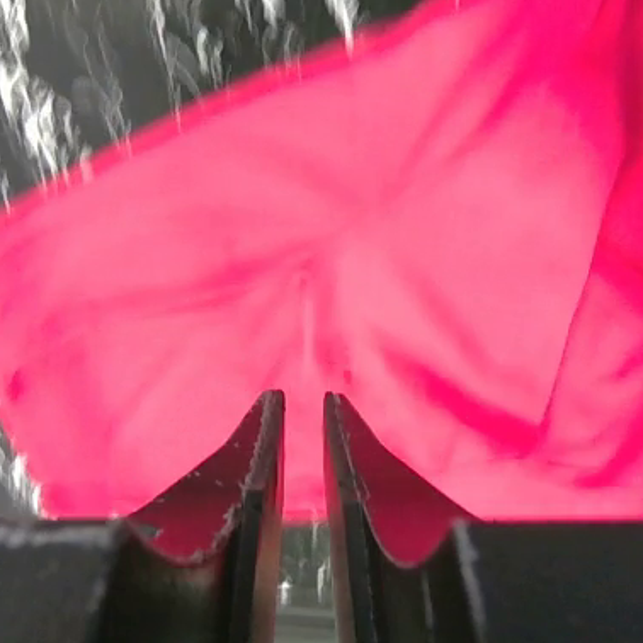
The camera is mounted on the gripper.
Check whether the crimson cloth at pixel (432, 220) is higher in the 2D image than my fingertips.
Yes.
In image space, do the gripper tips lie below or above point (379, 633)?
In the photo, the gripper tips are above point (379, 633).
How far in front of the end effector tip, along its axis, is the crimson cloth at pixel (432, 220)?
Something like 19.4 cm.
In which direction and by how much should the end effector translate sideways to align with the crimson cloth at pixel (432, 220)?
Should be 7.0 cm right.
